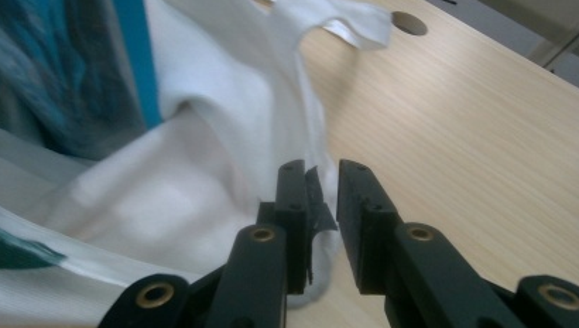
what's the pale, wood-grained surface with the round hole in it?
It's a light wooden table or desk top.
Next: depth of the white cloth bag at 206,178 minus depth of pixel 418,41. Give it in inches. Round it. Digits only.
-6
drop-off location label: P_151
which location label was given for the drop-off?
P_151
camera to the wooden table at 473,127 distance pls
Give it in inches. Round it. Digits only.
11
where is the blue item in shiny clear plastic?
It's in the white cloth bag.
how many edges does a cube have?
12 edges
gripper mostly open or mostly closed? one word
Closed
